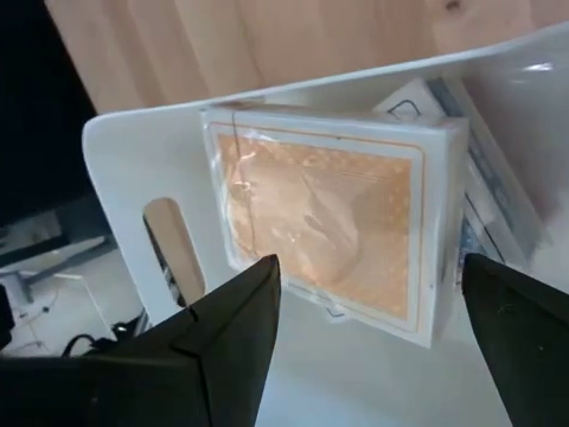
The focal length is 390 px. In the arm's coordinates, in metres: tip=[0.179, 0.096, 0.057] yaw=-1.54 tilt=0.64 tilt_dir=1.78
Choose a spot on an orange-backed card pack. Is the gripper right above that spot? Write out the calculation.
Orange-backed card pack: at (323, 231)
Spot straight below the gripper: (383, 273)
Error right in the picture ≈ -0.022 m
Error up in the picture ≈ 0.006 m
Picture right, in the arm's axes = (cos(yaw), sin(yaw)) = (cos(-1.54), sin(-1.54)) = (0.031, -1.000)
Picture up, in the arm's axes = (-sin(yaw), cos(yaw)) = (1.000, 0.031)
Move = error right × picture right + error up × picture up = -0.022 × (0.031, -1.000) + 0.006 × (1.000, 0.031) = (0.005, 0.022) m
New position = tip + move = (0.179, 0.096) + (0.005, 0.022) = (0.184, 0.118) m
Distance to move = √(0.005² + 0.022²) = 0.023 m
Lined up (within 0.02 m)? 0.023 ≥ 0.02, so no
